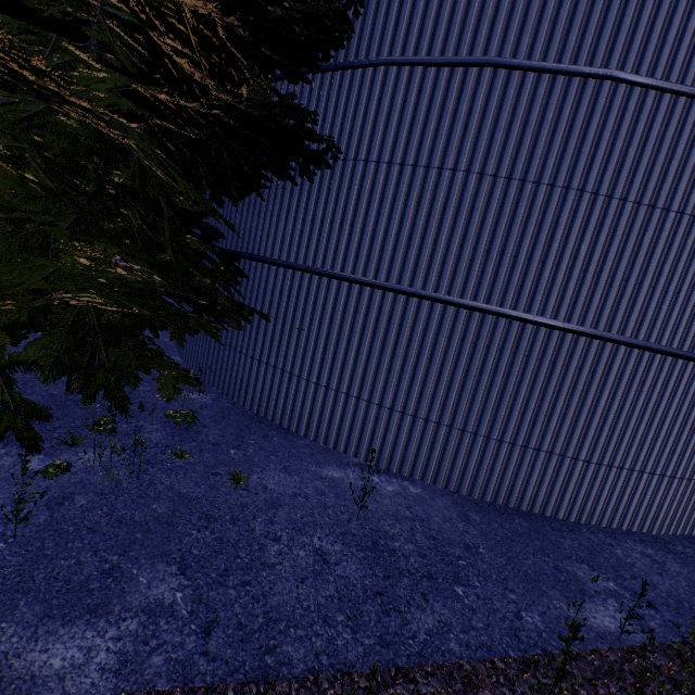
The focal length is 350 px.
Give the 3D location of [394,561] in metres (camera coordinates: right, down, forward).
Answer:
(0.50, 2.25, 3.64)

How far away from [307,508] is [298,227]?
433cm

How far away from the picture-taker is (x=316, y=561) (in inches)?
134

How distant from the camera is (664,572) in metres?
4.53

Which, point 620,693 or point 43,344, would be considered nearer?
point 620,693

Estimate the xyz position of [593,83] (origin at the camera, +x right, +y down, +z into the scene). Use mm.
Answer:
(3075, -3305, 4344)

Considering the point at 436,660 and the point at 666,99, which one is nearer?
the point at 436,660

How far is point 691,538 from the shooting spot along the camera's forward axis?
18.4ft

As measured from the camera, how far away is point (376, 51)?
5070 mm

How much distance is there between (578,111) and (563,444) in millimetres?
4475

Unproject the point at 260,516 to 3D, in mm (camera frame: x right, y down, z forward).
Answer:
(-969, 1872, 3852)

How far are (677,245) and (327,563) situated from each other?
582 centimetres

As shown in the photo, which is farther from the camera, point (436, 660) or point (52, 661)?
point (436, 660)

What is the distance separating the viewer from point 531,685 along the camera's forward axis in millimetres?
2621

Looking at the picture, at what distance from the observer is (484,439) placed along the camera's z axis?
5.15 m

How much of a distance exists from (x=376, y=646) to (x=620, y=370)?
4.65 m

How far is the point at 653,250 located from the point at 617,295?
2.32ft

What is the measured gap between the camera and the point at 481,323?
16.3 feet

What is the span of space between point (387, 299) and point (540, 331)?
7.19 ft

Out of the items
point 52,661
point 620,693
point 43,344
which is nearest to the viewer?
point 52,661

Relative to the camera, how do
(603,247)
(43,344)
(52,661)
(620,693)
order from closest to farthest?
(52,661), (620,693), (43,344), (603,247)

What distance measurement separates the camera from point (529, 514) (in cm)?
520

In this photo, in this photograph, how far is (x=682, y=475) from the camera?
5.31 m
